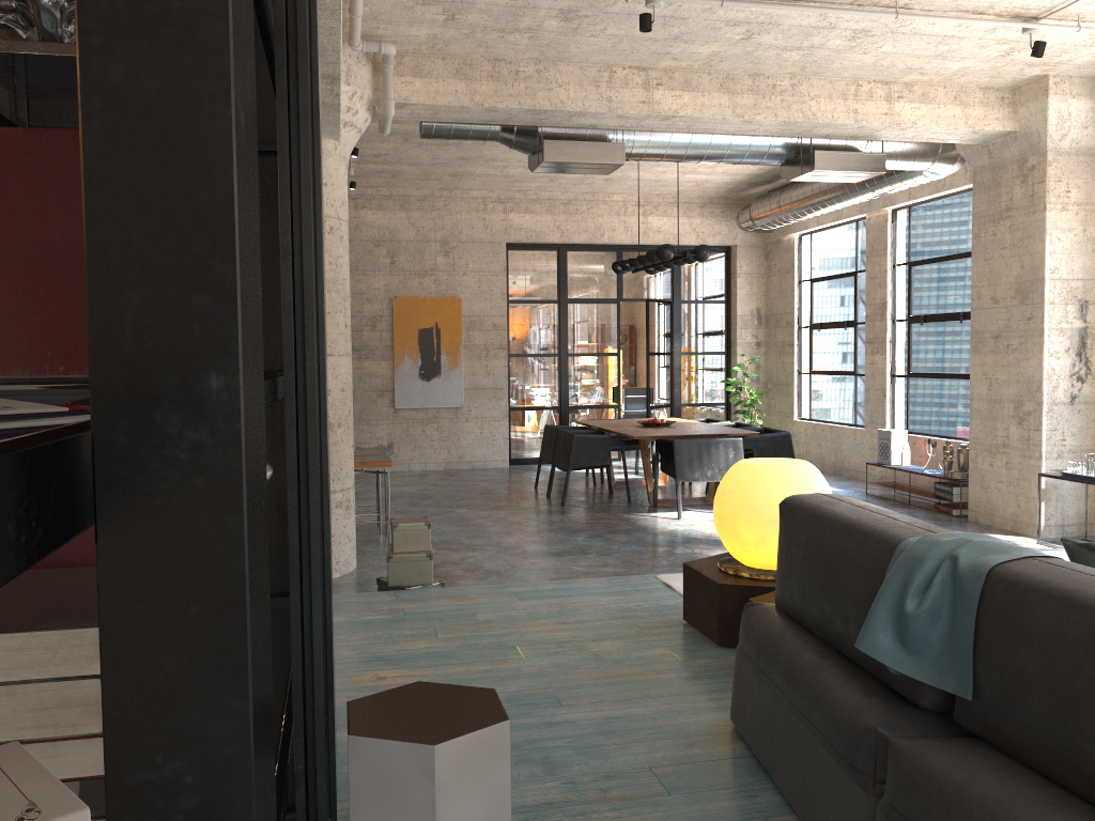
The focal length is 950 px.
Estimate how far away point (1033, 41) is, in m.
6.072
